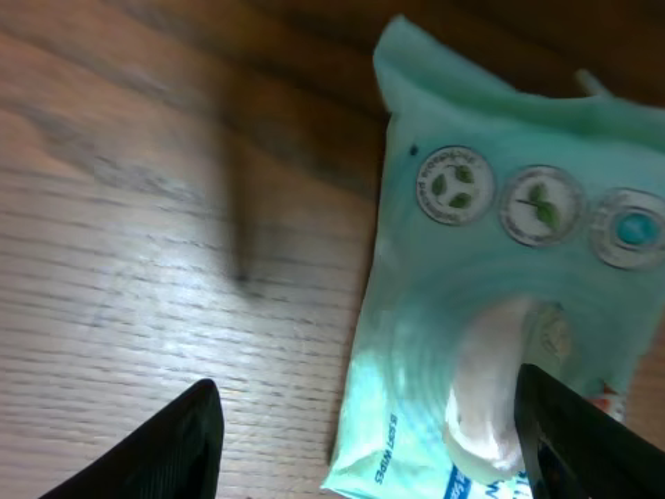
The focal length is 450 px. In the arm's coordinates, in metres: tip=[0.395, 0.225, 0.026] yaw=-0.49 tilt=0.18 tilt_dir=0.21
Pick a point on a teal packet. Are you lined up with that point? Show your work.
Teal packet: at (564, 203)
Going straight down, the gripper lands at: (341, 339)
Gap right in the image ≈ 0.051 m
Gap up in the image ≈ 0.040 m
Image right, in the arm's axes = (cos(yaw), sin(yaw)) = (cos(-0.49), sin(-0.49)) = (0.882, -0.471)
Image up, in the arm's axes = (-sin(yaw), cos(yaw)) = (0.471, 0.882)
Move = gap right × image right + gap up × image up = 0.051 × (0.882, -0.471) + 0.040 × (0.471, 0.882) = (0.064, 0.011) m
New position = tip + move = (0.395, 0.225) + (0.064, 0.011) = (0.459, 0.236) m
Length of the move = √(0.064² + 0.011²) = 0.065 m
Lined up (within 0.02 m)? 0.065 ≥ 0.02, so no
